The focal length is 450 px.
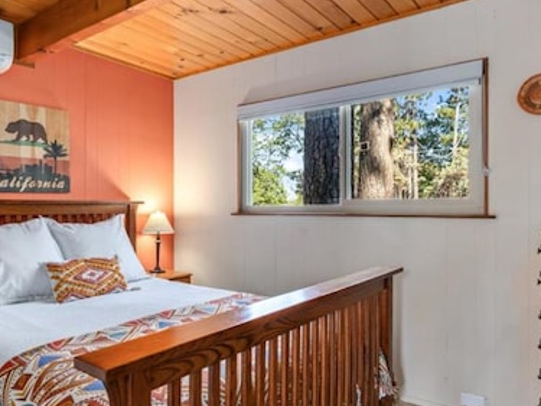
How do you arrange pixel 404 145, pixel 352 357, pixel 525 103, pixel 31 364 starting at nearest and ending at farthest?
pixel 31 364 < pixel 352 357 < pixel 525 103 < pixel 404 145

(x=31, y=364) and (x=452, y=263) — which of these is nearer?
(x=31, y=364)

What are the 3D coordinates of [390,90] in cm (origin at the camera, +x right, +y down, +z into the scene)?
(70, -66, 271)

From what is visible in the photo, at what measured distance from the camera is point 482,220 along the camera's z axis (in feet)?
7.97

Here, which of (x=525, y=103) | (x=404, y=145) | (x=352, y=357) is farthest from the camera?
(x=404, y=145)

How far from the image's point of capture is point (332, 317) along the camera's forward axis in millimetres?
1717

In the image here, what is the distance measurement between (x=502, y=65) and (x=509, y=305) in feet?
4.01

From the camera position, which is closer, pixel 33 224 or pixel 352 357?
pixel 352 357

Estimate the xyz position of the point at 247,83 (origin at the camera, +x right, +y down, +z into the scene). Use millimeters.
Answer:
(-181, -894, 3373)

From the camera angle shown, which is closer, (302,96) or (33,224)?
(33,224)

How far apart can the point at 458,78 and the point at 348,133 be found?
2.35 feet

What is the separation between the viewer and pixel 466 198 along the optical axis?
2540mm

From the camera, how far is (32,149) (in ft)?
9.27

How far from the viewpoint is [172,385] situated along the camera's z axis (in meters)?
1.02

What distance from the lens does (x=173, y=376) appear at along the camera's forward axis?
101 cm

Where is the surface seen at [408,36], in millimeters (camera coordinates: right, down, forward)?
(792, -958, 2674)

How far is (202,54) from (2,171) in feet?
5.18

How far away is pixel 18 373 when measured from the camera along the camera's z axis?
138 centimetres

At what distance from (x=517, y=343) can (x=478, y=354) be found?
200 millimetres

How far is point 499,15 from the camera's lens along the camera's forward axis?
7.88ft

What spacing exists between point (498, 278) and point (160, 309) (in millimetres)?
1716

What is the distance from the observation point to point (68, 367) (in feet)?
4.40

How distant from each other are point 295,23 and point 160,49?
100cm
